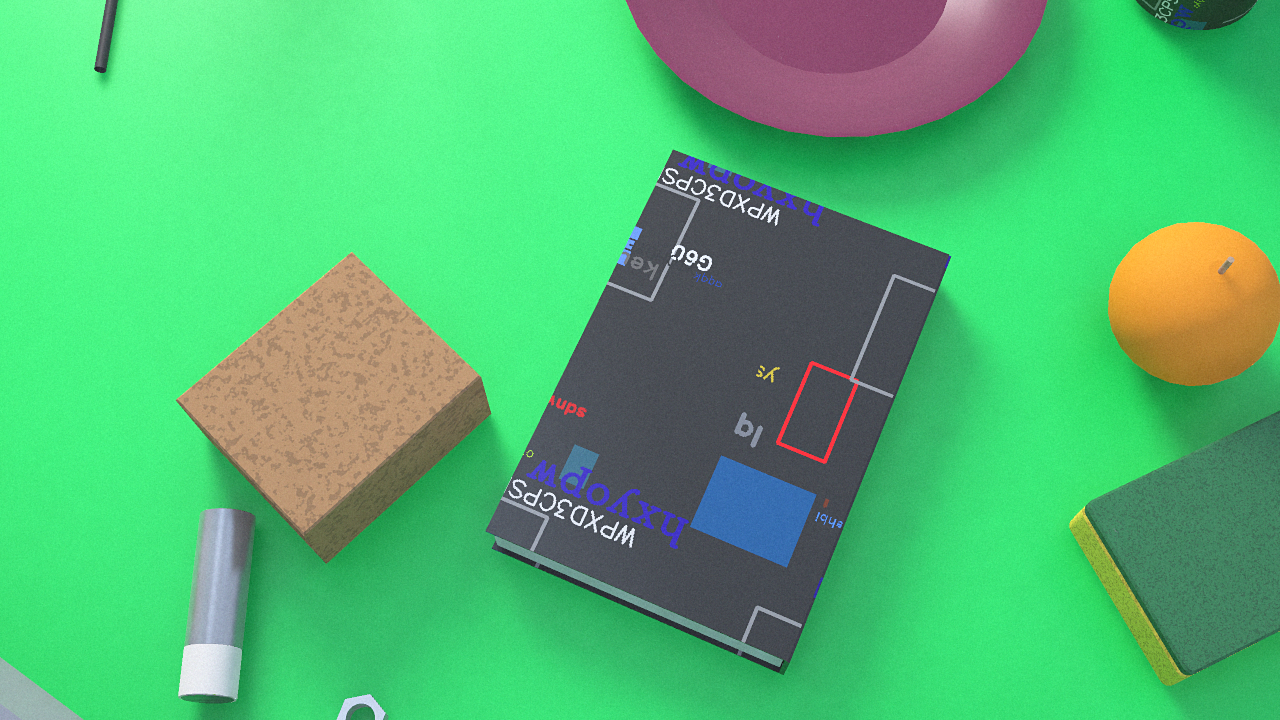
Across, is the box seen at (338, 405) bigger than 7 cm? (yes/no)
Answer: Yes
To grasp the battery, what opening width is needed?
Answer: About 2.1 cm, judging by the image.
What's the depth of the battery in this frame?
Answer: I'd say 54.4 cm.
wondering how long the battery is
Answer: 7.1 cm or so.
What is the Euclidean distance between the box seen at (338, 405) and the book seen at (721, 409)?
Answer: I get 14.5 cm.
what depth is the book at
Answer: 56.7 cm or so.
